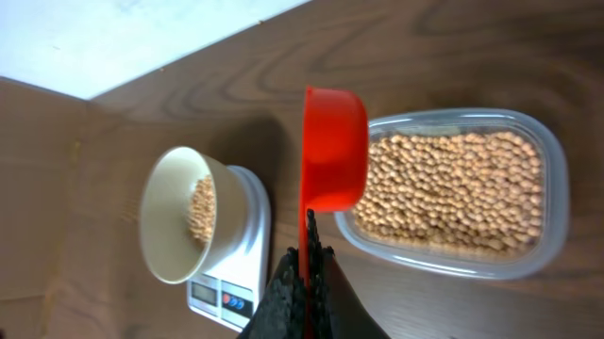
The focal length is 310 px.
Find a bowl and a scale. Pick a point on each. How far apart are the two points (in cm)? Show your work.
Bowl: pixel (176, 255), depth ≈ 41.9 cm
Scale: pixel (225, 288), depth ≈ 42.2 cm
Gap across the image ≈ 8.0 cm
Depth gap = 42.2 − 41.9 = 0.3 cm
Straight-line distance = √(gap across the image² + depth gap²) = √(8.0² + 0.3²) = 8.0 cm
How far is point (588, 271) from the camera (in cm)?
22.3
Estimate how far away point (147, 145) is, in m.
0.665
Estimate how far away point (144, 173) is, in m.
0.654
